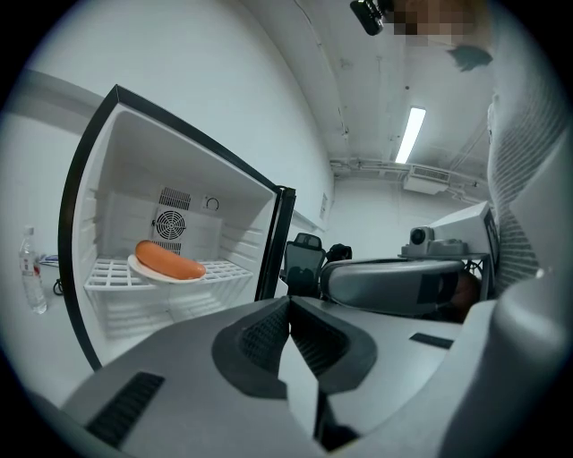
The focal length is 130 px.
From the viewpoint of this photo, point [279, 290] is 41 cm away.
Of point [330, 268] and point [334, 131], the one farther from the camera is point [334, 131].
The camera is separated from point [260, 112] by 94 cm.
